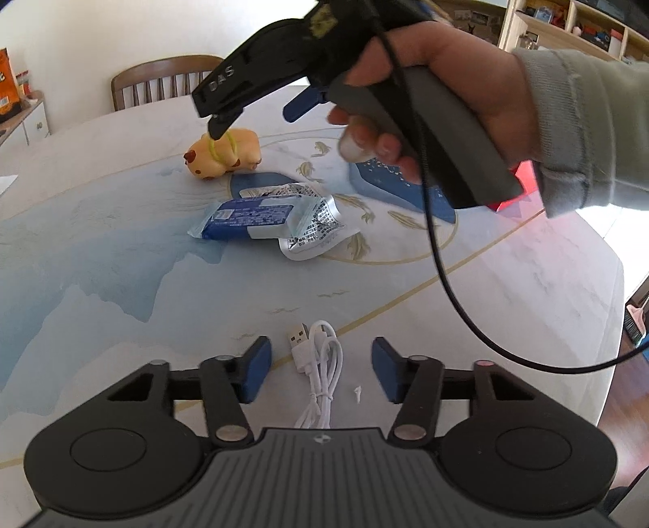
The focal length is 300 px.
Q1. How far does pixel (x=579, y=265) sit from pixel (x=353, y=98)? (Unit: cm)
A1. approximately 35.3 cm

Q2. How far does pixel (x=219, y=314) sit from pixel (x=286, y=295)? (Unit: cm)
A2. approximately 4.5 cm

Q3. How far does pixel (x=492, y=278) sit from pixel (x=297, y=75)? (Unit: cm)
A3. approximately 22.3 cm

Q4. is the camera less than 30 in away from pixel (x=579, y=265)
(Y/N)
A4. Y

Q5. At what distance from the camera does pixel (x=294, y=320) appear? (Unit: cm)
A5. approximately 18.8 cm

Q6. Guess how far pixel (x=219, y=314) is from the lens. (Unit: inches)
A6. approximately 7.2 in

